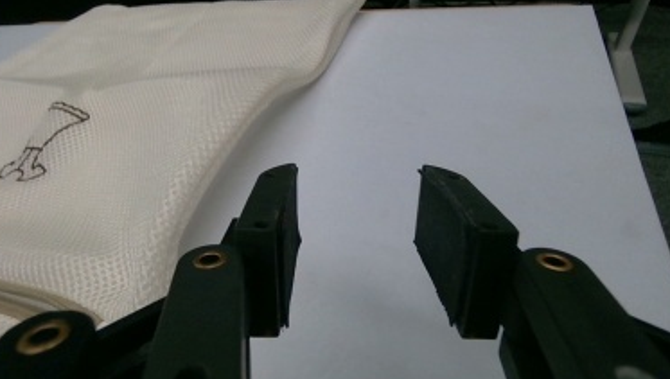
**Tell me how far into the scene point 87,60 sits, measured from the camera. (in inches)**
15.6 inches.

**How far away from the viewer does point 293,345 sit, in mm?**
167 millimeters.

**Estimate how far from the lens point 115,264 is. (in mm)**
199 millimeters.

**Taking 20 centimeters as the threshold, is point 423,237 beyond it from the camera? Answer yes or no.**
No.

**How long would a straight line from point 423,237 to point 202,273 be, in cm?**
5.6 centimeters.

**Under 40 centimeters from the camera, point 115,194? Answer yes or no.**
Yes.

